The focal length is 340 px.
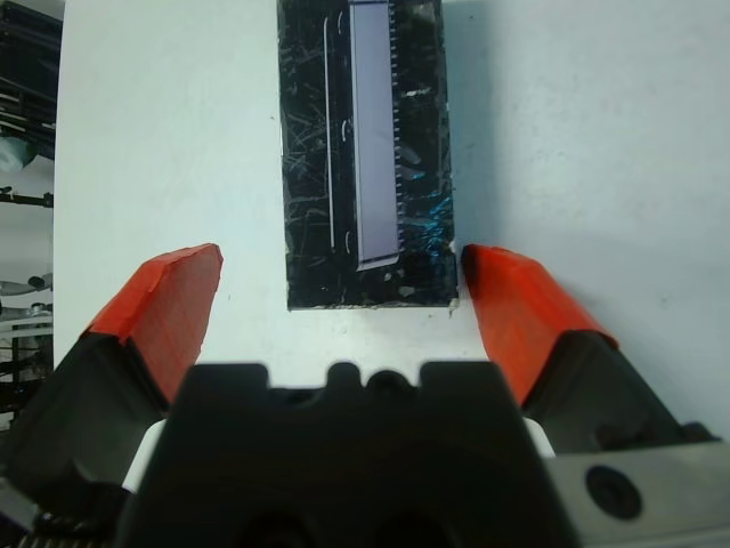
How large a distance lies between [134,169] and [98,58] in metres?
0.183

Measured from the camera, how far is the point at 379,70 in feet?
0.369

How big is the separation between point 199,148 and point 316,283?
177mm

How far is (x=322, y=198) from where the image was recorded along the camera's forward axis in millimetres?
119

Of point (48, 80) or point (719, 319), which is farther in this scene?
point (48, 80)

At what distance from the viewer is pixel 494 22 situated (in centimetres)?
11.6

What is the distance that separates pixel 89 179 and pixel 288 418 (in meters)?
0.464

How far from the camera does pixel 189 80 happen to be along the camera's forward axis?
9.66 inches

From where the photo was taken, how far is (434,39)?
0.108 meters

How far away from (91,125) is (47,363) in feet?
11.556

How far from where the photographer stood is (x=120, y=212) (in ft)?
1.085

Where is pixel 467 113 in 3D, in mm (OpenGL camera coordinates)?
(44, 62, -122)

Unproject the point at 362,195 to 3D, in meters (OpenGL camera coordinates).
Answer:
(0.006, 0.030, -0.114)

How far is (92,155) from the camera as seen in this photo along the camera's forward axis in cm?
38.3

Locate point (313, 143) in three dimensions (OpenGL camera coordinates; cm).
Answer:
(-1.1, 5.0, -12.0)

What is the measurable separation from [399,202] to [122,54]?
0.374 meters

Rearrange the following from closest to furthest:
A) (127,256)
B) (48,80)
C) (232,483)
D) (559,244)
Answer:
(232,483), (559,244), (127,256), (48,80)

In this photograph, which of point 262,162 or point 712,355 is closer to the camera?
point 712,355

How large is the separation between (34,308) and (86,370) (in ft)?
10.044

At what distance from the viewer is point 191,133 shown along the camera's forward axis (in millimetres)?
243

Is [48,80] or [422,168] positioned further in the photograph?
[48,80]

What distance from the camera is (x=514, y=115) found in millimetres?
113

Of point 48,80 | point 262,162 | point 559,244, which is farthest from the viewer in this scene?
point 48,80
